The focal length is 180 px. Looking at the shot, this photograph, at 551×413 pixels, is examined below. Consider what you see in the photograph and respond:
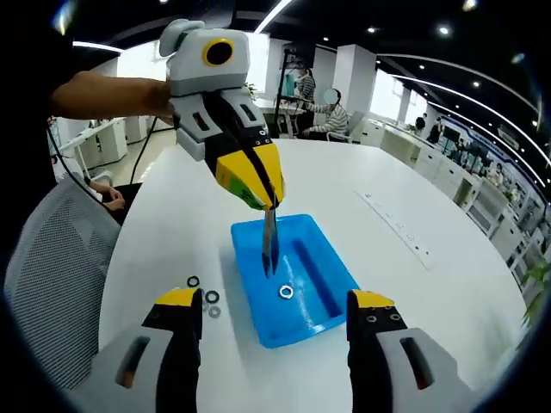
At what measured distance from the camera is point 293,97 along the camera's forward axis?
158.0cm

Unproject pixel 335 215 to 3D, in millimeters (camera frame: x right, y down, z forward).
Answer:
(124, 11, 373)

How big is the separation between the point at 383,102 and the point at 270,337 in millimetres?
5694

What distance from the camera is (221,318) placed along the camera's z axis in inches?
7.27

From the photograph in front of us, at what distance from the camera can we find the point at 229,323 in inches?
7.16

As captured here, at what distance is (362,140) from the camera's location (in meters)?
3.093

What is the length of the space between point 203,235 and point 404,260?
377 millimetres

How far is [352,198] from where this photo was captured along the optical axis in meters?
0.439

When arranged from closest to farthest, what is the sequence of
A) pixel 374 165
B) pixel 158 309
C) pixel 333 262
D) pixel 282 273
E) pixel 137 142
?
pixel 158 309
pixel 333 262
pixel 282 273
pixel 374 165
pixel 137 142

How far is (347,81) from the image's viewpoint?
9.972 feet

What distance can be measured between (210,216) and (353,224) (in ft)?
0.943

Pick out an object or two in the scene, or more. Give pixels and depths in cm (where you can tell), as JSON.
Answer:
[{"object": "container", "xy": [258, 298]}, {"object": "tweezers", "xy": [269, 243], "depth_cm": 14.9}, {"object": "washer", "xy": [285, 292], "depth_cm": 22.4}]

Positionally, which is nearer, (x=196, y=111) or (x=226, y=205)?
(x=196, y=111)

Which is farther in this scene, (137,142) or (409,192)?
(137,142)

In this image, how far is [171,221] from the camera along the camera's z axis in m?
0.304

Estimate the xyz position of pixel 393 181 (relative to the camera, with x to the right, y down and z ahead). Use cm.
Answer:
(43.9, -10.6, 57.6)

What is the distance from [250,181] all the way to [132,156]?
345.3cm

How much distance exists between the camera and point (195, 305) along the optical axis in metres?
0.079
